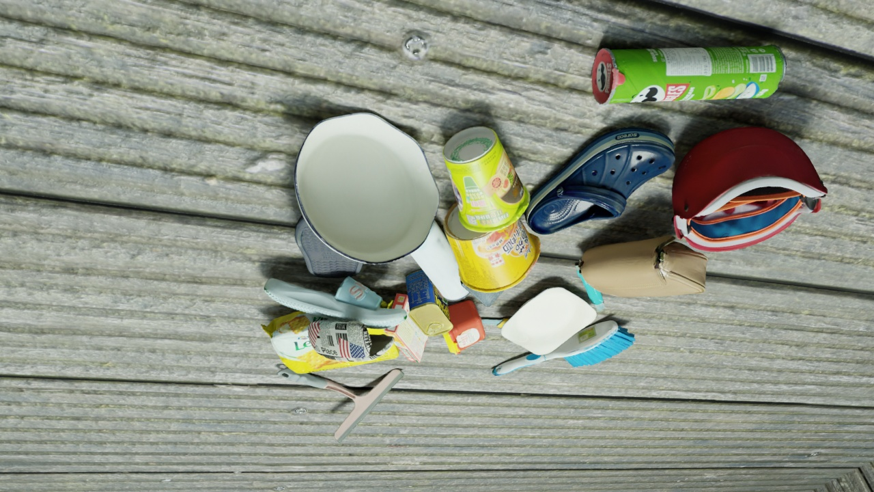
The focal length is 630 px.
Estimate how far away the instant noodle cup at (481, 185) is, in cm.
89.9
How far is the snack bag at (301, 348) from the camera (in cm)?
119.7
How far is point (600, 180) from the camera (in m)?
0.911
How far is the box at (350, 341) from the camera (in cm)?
106.0
